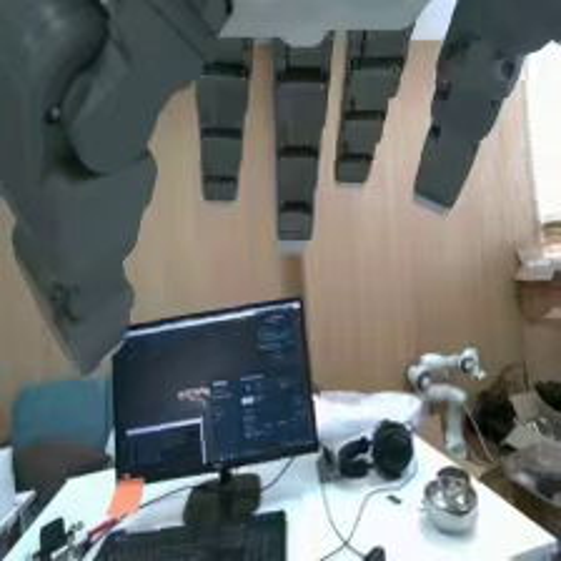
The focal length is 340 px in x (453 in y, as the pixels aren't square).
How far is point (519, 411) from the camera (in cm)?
241.9
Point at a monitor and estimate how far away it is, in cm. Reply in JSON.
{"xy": [224, 389], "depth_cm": 95.8}
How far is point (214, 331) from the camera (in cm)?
97.9
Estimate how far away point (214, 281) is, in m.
2.668
